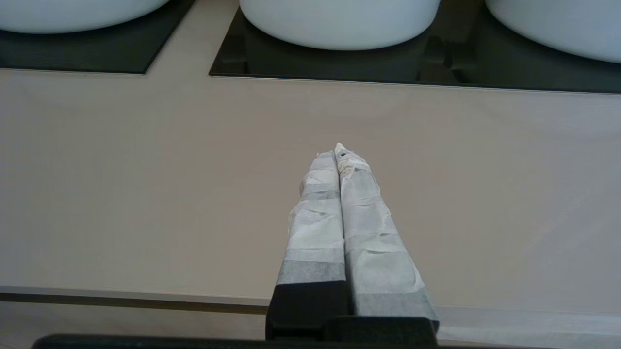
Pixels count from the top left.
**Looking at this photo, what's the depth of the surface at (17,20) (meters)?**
Close to 0.414 m.

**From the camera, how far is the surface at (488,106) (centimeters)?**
Somewhere near 34.6 cm.

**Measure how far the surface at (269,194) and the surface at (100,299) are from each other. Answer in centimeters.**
My estimate is 14.8 cm.

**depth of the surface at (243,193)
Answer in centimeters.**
Approximately 27.7 cm.

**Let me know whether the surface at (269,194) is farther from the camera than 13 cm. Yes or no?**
yes

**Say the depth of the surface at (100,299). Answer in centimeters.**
About 22.5 cm.

